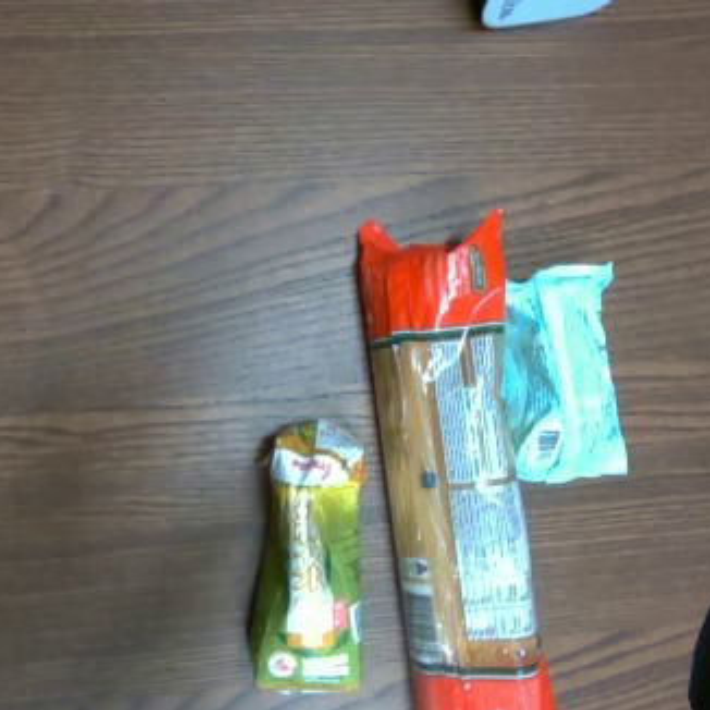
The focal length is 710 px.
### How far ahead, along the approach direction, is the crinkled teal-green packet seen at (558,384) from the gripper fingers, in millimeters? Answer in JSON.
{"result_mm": 287}

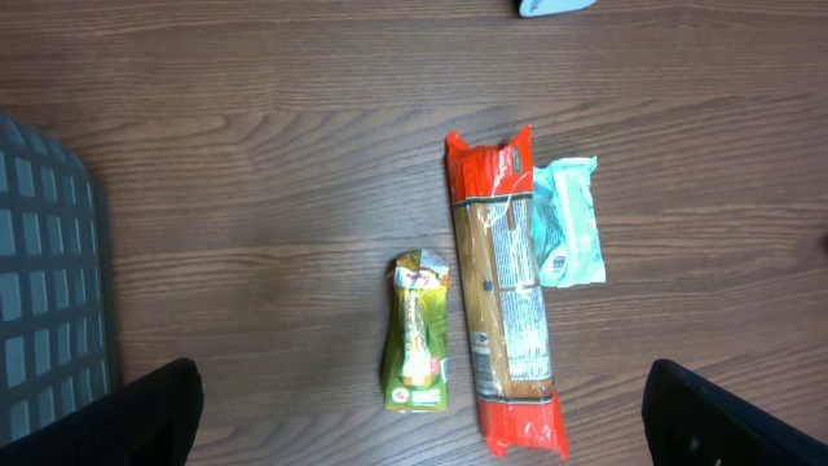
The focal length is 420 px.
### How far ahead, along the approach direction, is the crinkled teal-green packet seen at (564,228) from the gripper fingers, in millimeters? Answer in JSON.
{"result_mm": 287}

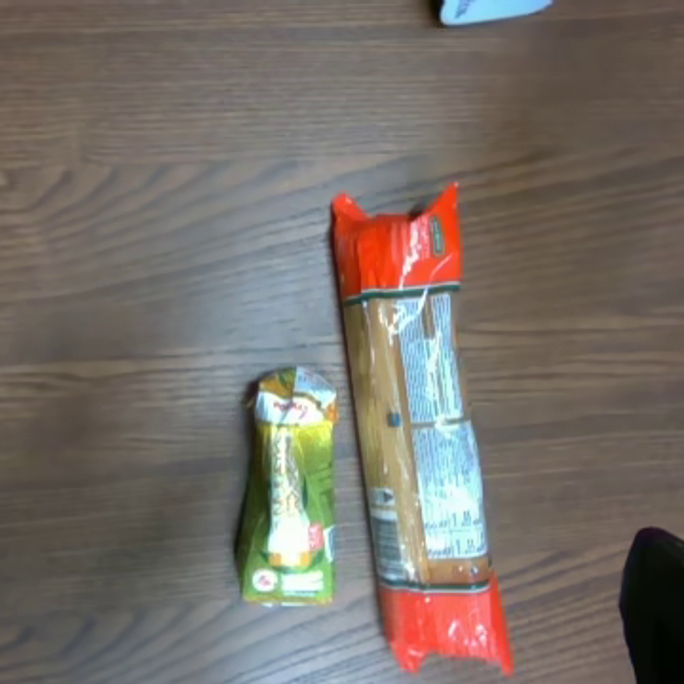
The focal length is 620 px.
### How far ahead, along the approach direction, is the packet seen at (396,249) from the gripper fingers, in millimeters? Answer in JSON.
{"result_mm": 288}

